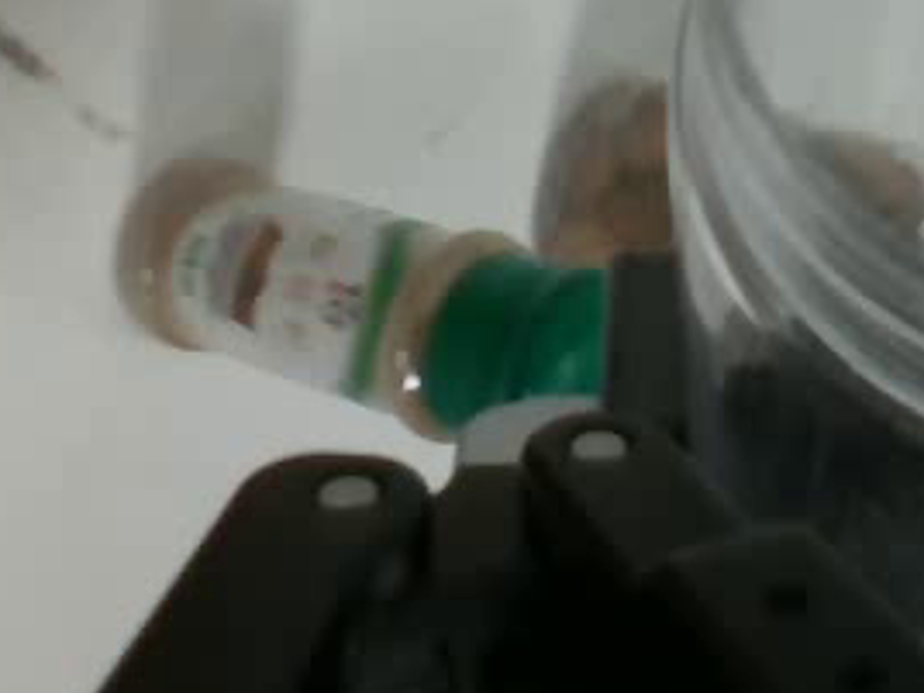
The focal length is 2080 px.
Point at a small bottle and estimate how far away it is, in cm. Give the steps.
Position in the image: (429, 325)
Edge pixels: (334, 389), (392, 216)
Span in the image = √((392 - 334)² + (389 - 216)²) = 182 px
Actual span ≈ 3.2 cm
Depth = focal length × actual span / span in the image = 2080 × 3.2 / 182 = 36.6 cm
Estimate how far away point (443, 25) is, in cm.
45.7
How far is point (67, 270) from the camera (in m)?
0.385
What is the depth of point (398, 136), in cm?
45.1
